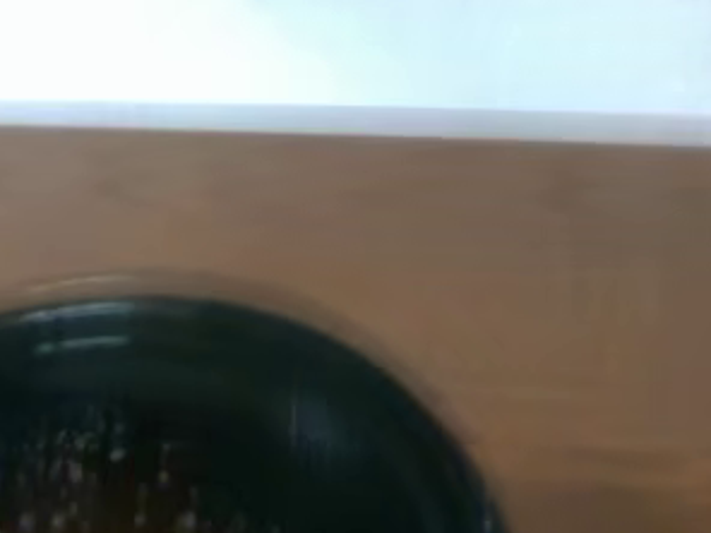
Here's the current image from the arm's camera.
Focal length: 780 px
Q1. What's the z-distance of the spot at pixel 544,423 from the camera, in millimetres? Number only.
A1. 352

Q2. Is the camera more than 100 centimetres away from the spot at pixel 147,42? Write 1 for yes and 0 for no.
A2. 0

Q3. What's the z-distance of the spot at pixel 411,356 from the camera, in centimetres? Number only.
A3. 39.5

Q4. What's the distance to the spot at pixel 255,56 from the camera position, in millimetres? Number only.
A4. 611

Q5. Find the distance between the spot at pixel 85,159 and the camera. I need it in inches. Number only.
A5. 24.0

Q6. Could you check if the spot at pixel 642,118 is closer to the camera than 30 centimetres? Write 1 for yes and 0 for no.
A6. 0

